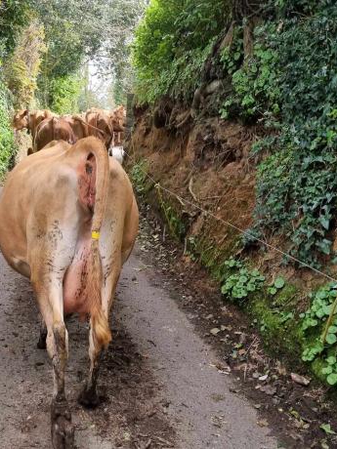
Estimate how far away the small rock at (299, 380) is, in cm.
352.1
